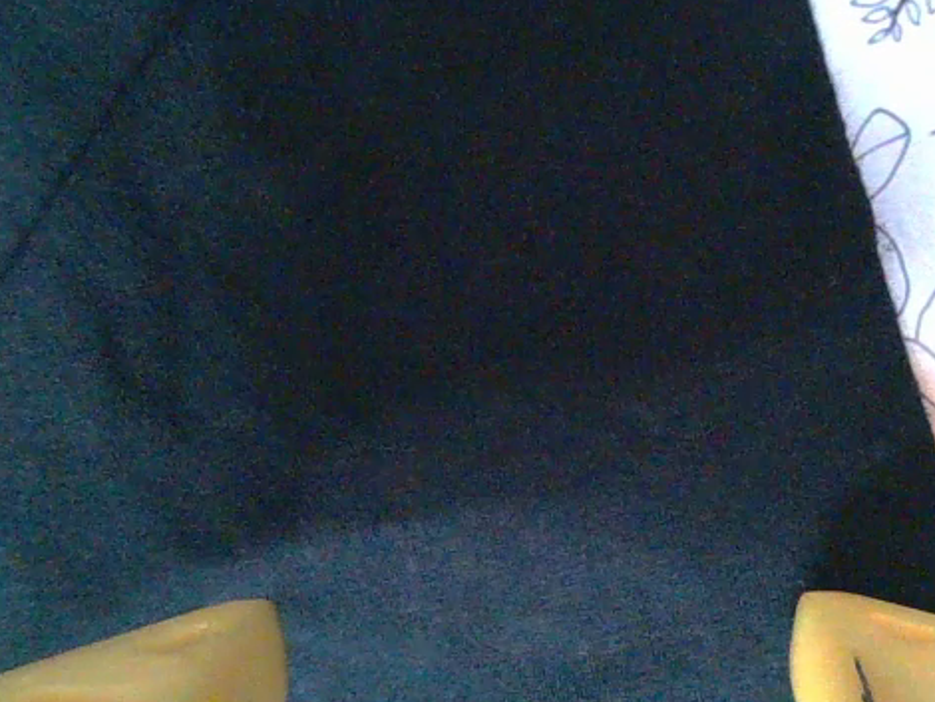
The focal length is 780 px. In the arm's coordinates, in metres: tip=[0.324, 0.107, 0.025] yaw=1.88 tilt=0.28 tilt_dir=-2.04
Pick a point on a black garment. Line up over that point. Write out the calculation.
Black garment: pixel (444, 259)
Going straight down, the gripper lands at: (555, 579)
Gap right in the picture ≈ -0.012 m
Gap up in the picture ≈ 0.044 m
Picture right, in the arm's axes = (cos(yaw), sin(yaw)) = (cos(1.88), sin(1.88)) = (-0.304, 0.953)
Picture up, in the arm's axes = (-sin(yaw), cos(yaw)) = (-0.953, -0.304)
Move = gap right * picture right + gap up * picture up = -0.012 * (-0.304, 0.953) + 0.044 * (-0.953, -0.304) = (-0.038, -0.025) m
New position = tip + move = (0.324, 0.107) + (-0.038, -0.025) = (0.286, 0.082) m
Distance to move = sqrt((-0.038)^2 + (-0.025)^2) = 0.045 m
Already lined up (within 0.02 m)? 0.045 >= 0.02, so no
